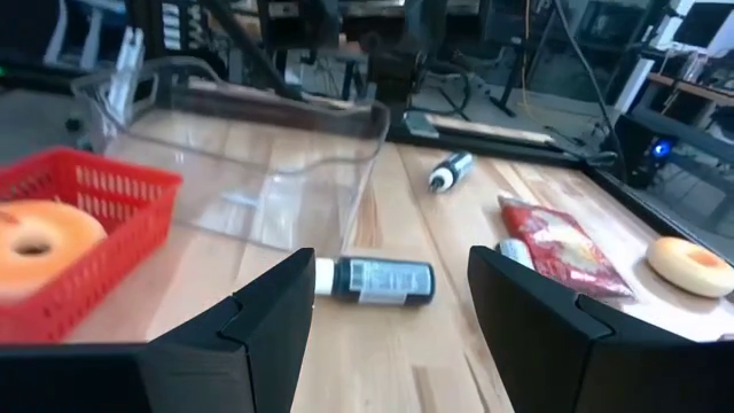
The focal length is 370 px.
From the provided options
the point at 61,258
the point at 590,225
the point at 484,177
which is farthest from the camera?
the point at 484,177

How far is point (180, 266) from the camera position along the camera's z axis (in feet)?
0.970

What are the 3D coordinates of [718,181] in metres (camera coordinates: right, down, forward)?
(2.617, -0.164, 2.734)

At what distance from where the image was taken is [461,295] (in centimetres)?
33.1

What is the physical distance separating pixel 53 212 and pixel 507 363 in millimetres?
303

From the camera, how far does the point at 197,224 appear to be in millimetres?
343

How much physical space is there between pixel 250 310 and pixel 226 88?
23.13 inches

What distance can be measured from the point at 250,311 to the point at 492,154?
2.083ft

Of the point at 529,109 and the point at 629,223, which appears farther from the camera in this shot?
the point at 529,109

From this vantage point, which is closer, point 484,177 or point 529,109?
point 484,177

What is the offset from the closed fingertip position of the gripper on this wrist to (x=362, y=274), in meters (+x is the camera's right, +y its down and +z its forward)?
(-0.012, 0.035, 0.175)

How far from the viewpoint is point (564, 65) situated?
15.254ft

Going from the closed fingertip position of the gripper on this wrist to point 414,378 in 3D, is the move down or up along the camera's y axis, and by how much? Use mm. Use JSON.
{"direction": "down", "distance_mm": 99}

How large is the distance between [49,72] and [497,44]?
4.799 meters

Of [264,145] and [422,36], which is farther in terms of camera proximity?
[264,145]

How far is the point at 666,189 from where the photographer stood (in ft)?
9.934

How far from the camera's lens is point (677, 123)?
119.81 inches

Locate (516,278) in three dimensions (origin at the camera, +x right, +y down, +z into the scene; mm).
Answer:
(34, 17, 83)

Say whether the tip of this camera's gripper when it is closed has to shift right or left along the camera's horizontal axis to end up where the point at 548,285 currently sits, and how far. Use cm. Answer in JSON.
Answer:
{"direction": "right", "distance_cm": 2.9}

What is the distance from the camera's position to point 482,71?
15.406ft

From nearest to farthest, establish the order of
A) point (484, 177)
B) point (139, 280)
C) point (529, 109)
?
point (139, 280), point (484, 177), point (529, 109)

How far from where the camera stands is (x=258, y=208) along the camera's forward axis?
15.08 inches

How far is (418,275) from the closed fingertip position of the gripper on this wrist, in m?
0.190

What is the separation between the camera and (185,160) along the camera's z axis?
340mm

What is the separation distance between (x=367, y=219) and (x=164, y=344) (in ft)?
1.208

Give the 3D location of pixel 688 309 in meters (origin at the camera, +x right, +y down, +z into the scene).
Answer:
(0.330, 0.107, 0.376)

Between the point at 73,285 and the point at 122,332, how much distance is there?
0.044 m
